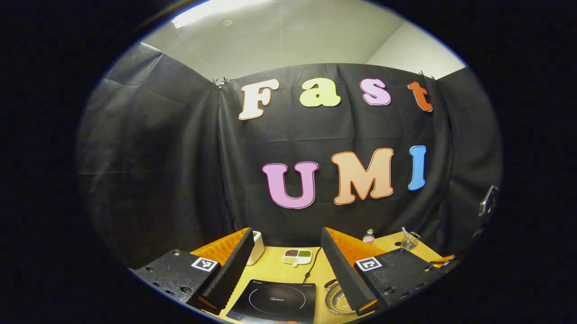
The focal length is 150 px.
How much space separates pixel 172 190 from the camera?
1.689ft

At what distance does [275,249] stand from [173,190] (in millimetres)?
685

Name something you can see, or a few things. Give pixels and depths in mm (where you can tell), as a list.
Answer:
- induction cooktop (275, 300)
- pot (338, 300)
- wooden table (279, 270): 527 mm

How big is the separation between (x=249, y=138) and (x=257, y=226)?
2.042ft

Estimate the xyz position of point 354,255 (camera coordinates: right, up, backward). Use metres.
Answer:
(0.050, -0.079, -0.081)

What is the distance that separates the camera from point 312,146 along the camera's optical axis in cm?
73.9

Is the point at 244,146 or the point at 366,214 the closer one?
the point at 366,214

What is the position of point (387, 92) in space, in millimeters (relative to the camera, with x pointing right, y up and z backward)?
(603, 498, -620)

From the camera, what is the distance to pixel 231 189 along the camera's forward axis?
2.772ft

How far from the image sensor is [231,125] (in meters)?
0.873

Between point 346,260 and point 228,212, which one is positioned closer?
point 346,260

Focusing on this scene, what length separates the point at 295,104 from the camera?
78.3 cm

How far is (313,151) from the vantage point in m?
0.735

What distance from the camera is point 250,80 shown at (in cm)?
90.9

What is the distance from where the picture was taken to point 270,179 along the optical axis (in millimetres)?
781

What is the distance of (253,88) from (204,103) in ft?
1.207

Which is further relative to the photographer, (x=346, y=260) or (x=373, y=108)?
(x=373, y=108)

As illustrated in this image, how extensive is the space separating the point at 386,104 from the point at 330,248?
2.880 ft
